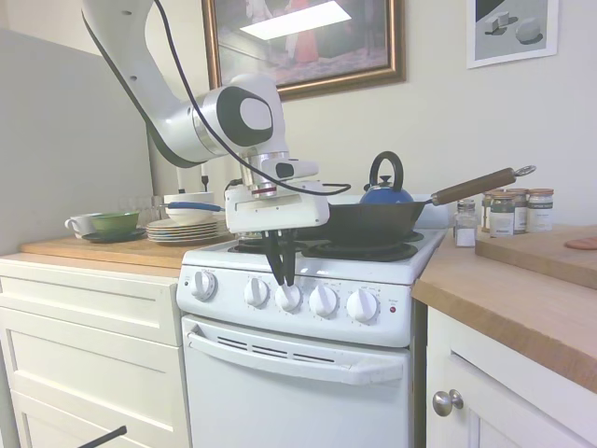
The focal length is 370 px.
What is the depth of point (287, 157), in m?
0.609
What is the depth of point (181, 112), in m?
0.535
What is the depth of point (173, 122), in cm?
54.1
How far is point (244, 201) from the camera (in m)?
0.650
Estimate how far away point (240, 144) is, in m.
0.521
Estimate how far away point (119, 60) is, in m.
0.489
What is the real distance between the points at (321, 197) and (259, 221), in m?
0.122
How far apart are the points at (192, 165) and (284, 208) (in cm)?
16.2
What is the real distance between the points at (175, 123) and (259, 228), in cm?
21.5
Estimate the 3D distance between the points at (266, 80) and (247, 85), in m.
0.044
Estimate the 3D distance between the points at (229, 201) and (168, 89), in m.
0.207
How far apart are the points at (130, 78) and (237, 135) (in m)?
0.166
